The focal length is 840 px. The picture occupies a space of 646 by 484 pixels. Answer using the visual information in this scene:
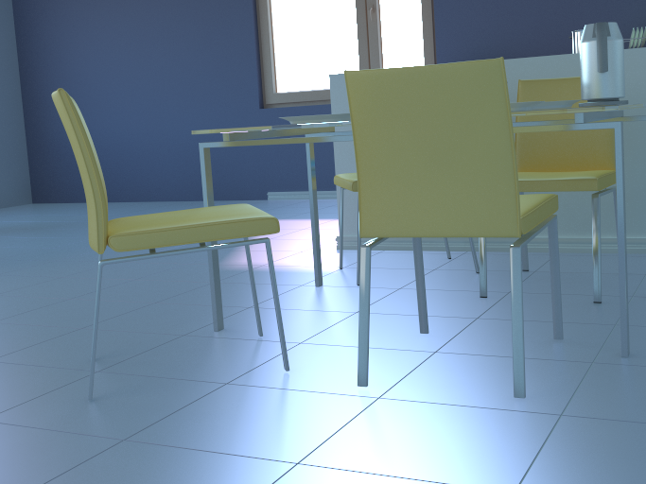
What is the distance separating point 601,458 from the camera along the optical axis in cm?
142

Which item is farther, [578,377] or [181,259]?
[181,259]

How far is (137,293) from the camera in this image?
10.4 feet

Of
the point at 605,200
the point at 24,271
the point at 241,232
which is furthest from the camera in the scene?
the point at 24,271

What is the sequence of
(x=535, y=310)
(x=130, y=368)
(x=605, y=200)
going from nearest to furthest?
1. (x=130, y=368)
2. (x=535, y=310)
3. (x=605, y=200)

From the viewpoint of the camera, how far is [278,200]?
6479mm

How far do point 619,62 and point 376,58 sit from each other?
13.0 ft

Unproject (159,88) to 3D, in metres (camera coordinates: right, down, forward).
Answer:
(-1.34, -1.26, 6.92)

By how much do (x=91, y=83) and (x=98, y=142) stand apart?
1.65 ft

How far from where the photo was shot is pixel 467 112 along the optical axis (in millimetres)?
1680

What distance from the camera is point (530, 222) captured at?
180 cm

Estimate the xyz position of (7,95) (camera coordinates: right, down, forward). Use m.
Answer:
(-2.78, -1.30, 7.49)

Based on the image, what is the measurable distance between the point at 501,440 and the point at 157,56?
5.91 metres

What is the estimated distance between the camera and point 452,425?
5.30 feet

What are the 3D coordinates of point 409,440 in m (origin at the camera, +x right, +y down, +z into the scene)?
(0.16, 0.37, 1.56)

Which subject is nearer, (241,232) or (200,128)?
(241,232)

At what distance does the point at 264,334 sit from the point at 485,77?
3.58ft

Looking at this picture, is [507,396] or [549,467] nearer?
[549,467]

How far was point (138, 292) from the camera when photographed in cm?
318

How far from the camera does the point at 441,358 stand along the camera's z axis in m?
2.05

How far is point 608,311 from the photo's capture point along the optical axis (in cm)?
239

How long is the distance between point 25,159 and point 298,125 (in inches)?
239

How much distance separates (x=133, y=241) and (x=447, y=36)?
426 cm
